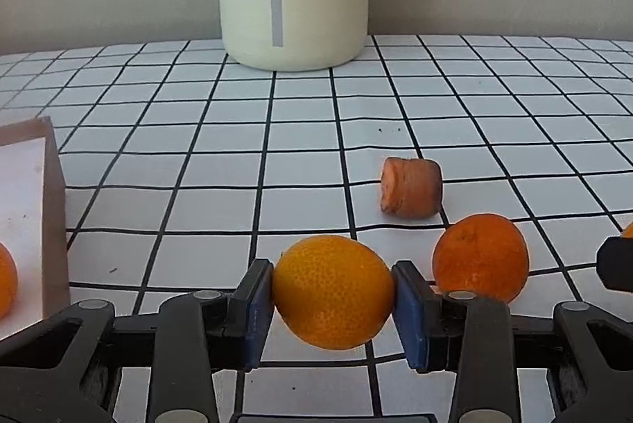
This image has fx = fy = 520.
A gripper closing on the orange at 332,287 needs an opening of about 0.033 m.
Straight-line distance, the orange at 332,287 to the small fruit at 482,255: 0.075 m.
